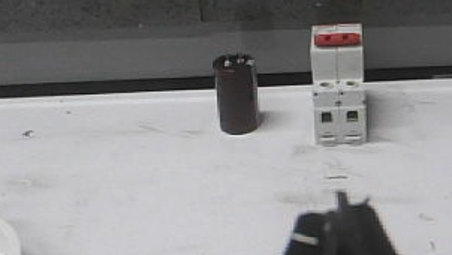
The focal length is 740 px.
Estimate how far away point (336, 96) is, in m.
0.494
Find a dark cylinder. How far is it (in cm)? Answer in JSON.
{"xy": [235, 77], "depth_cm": 51.4}
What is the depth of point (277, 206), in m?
0.451
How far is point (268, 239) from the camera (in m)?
0.422
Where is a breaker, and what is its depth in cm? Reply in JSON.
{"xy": [336, 44], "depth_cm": 49.6}
